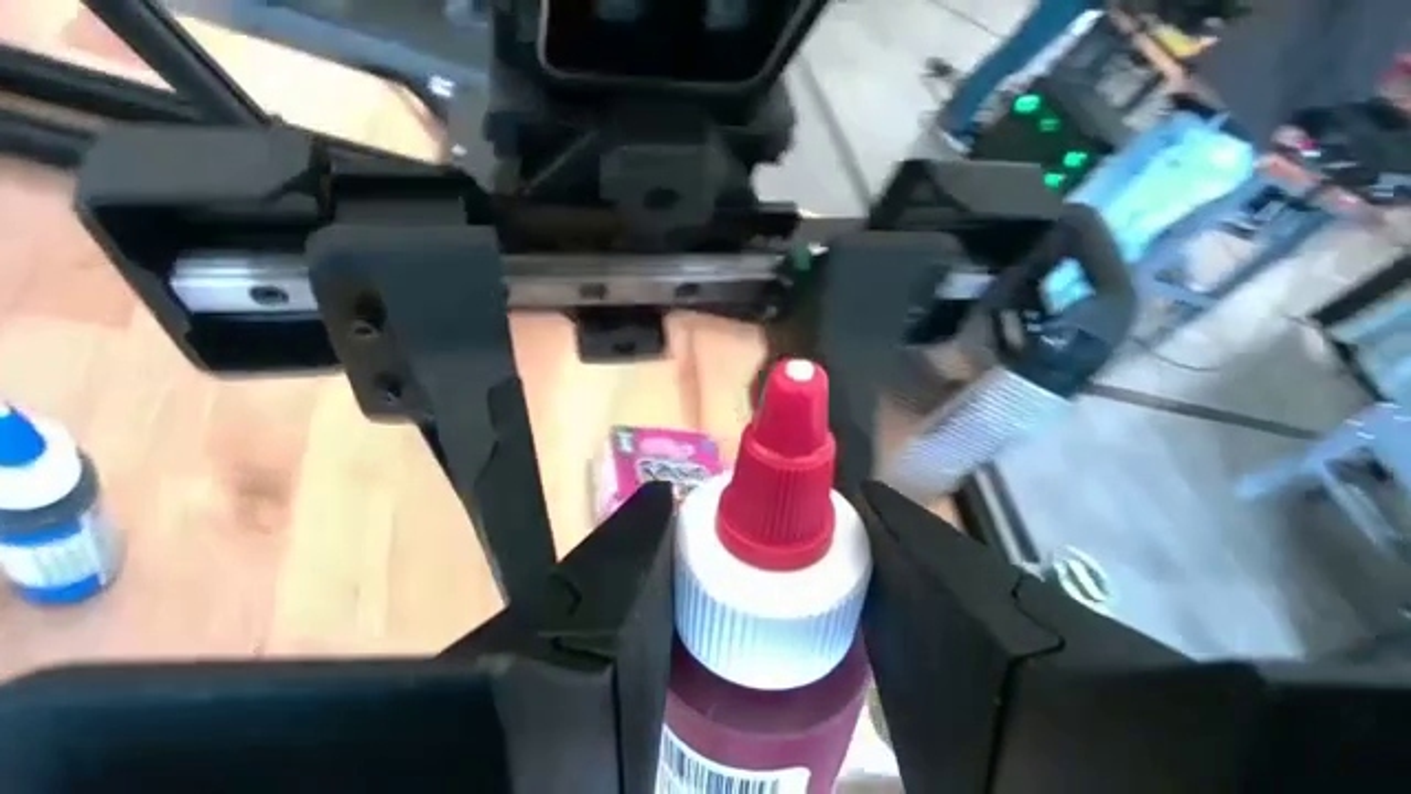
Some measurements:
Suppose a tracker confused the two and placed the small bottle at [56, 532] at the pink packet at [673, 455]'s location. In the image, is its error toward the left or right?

Right

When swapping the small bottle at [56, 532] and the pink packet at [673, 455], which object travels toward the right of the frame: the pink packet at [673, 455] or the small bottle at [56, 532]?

The small bottle

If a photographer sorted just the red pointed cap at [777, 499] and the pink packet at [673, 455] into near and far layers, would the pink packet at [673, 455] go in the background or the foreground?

The background

